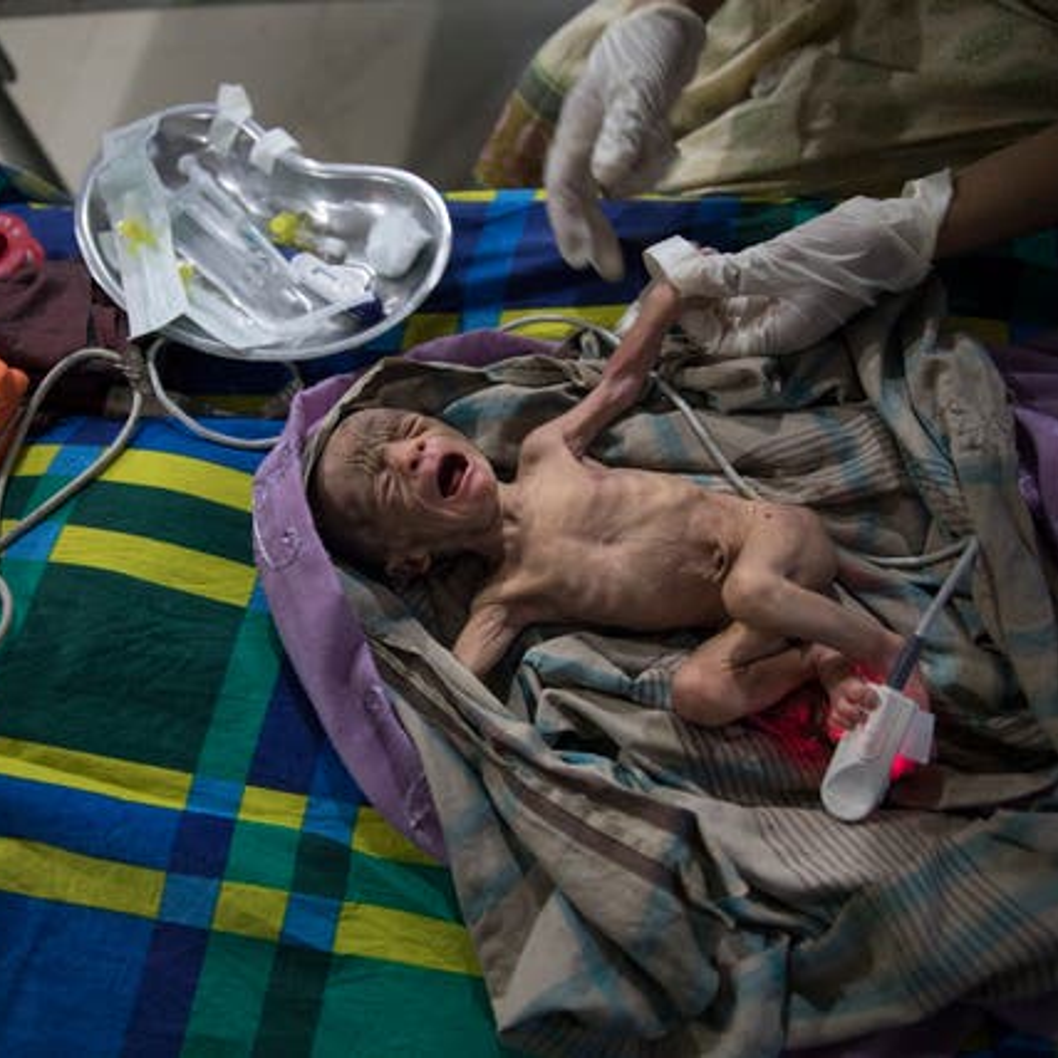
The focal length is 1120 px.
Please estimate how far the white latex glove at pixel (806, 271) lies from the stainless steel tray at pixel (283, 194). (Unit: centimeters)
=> 32.9 centimetres
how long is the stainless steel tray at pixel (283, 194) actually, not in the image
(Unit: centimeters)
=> 22.6 centimetres
